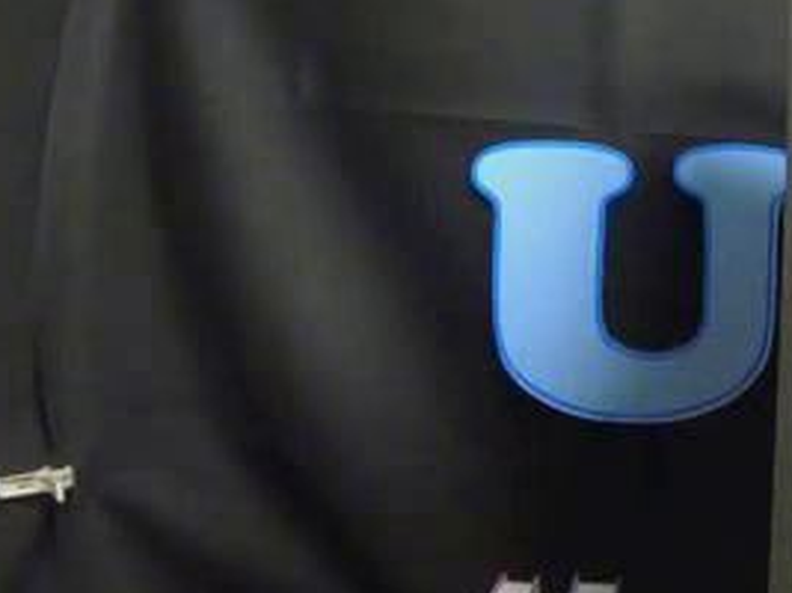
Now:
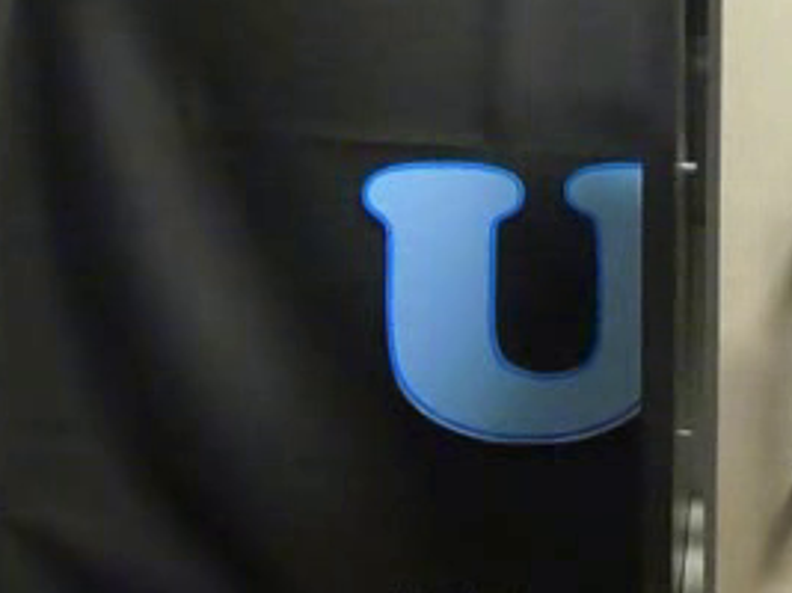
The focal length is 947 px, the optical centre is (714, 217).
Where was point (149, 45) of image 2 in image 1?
[257, 23]
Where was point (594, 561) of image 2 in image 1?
[714, 541]
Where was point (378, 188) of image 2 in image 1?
[486, 166]
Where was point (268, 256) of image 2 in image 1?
[375, 234]
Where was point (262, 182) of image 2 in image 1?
[371, 160]
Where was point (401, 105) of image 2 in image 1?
[511, 84]
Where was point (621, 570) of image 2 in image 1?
[747, 549]
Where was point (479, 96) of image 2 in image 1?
[589, 76]
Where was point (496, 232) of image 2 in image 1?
[605, 211]
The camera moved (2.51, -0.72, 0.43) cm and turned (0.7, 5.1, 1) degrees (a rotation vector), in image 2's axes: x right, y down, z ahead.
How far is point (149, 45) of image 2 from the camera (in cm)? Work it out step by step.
Match in image 1: (257, 23)
Lens distortion: too large to triangulate
Depth ~ 83.8 cm
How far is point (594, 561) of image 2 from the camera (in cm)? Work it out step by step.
Match in image 1: (714, 541)
Lens distortion: too large to triangulate
Depth ~ 85.7 cm
